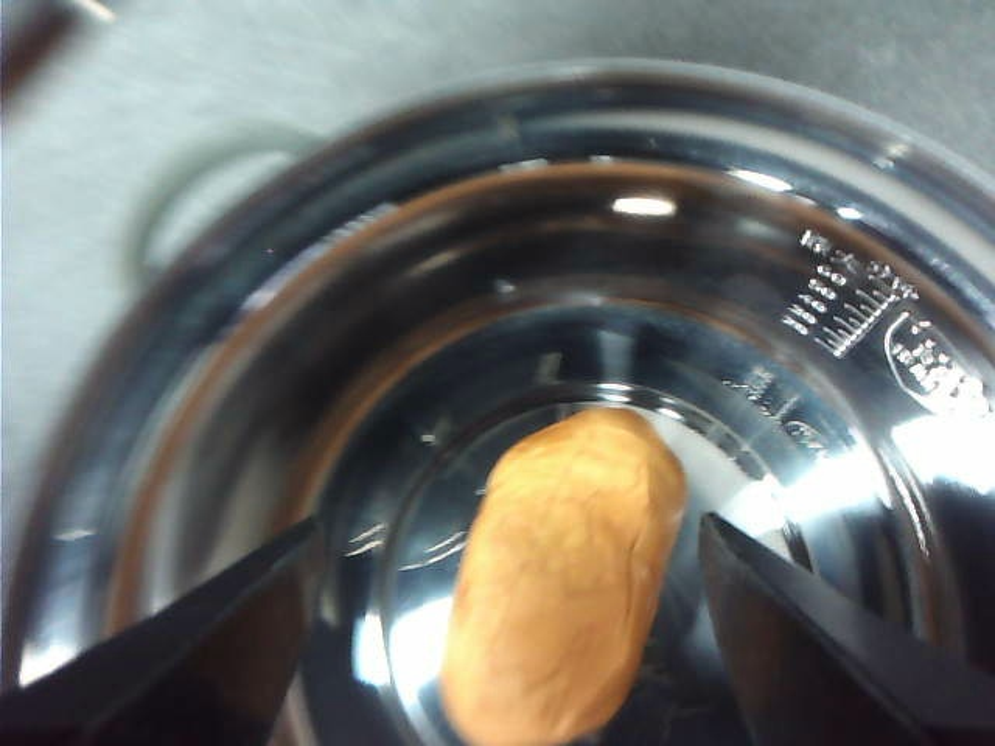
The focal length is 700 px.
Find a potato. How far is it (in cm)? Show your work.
Location: (568, 568)
Edge pixels: (464, 553), (657, 608)
Apparent size = sqrt((657 - 464)**2 + (608 - 553)**2) = 201 px
Real size ~ 4.6 cm
Depth = focal length * real size / apparent size = 700 * 4.6 / 201 = 16.0 cm
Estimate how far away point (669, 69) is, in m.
0.147
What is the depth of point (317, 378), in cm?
20.4
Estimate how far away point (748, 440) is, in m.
0.221
